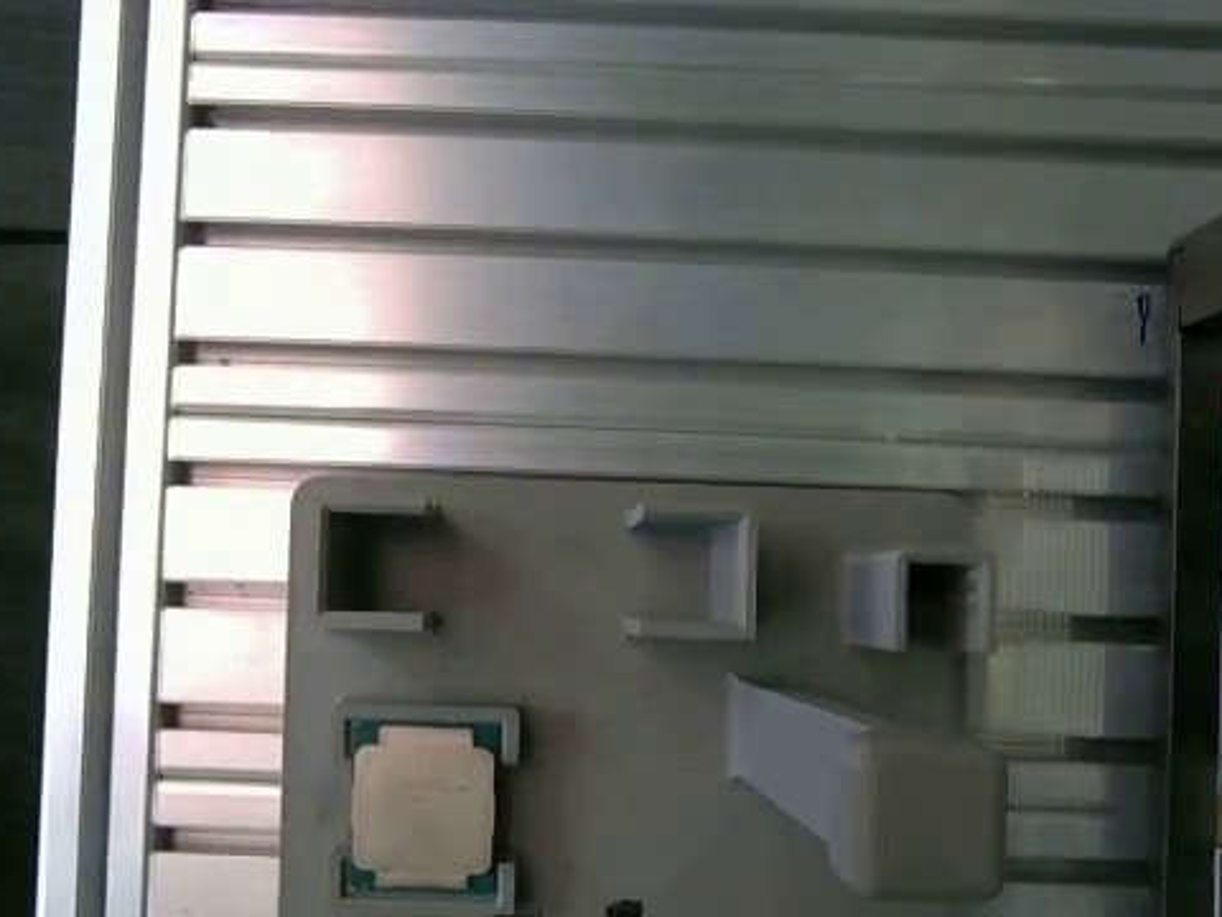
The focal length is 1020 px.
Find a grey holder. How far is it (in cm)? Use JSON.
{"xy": [907, 806], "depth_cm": 18.2}
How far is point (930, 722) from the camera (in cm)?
32.2
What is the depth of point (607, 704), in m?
0.322
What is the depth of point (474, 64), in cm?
33.6
